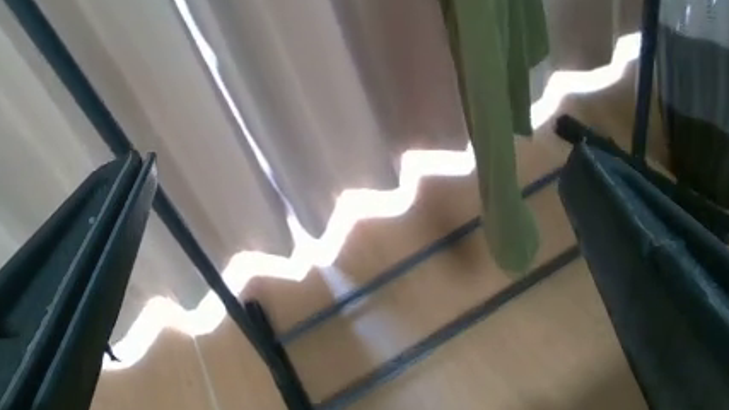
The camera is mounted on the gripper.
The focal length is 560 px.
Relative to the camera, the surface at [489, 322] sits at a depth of ninety-two centimetres.
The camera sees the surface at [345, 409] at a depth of eighty-six centimetres.
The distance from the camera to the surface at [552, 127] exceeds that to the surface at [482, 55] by sixty-eight centimetres.
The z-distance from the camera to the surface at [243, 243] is ninety-five centimetres.
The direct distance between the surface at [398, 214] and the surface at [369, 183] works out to eleven centimetres.
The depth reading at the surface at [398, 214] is one hundred eight centimetres.
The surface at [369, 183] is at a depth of one hundred centimetres.
